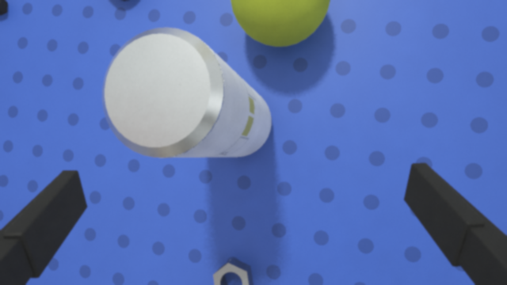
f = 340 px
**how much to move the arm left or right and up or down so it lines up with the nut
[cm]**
I'd say 0.8 cm left and 12.5 cm down.

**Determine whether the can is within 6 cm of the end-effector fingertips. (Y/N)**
Y

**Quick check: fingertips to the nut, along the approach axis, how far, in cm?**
Roughly 8.7 cm ahead of the tips.

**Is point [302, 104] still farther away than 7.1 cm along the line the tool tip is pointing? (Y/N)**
Y

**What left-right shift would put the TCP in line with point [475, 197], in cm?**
Estimate: 15.4 cm right.

